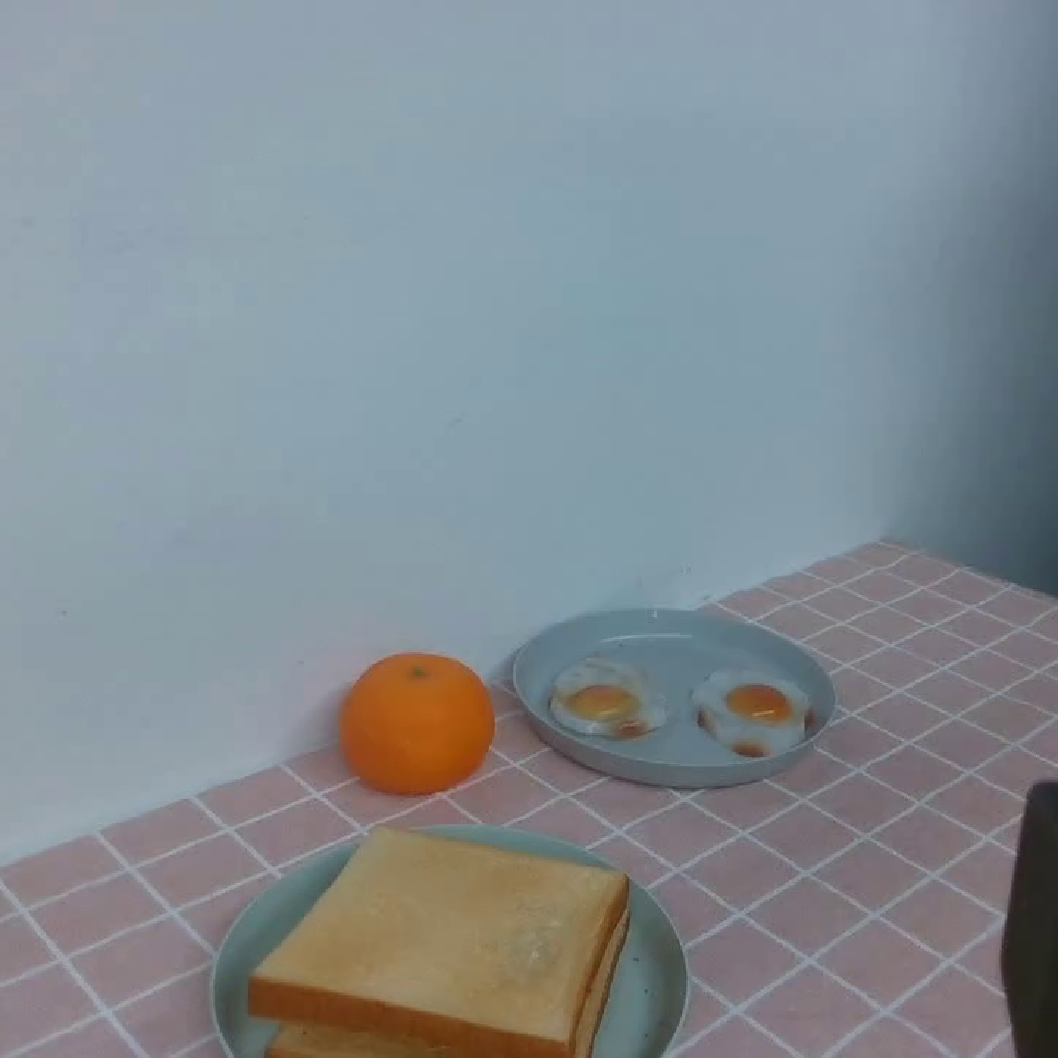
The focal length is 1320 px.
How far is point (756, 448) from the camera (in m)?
0.909
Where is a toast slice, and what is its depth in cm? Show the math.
Pixel: (445, 949)
Endpoints: (302, 920), (598, 972)
Span in pixels = √((598 - 302)² + (972 - 920)²) = 301 px
Real span ≈ 12.0 cm
Depth = focal length · real span / span in pixels = 1320 · 12.0 / 301 = 52.6 cm
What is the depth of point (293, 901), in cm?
60.0
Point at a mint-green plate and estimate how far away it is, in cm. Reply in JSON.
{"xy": [648, 997], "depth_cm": 56.0}
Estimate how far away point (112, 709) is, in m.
0.629
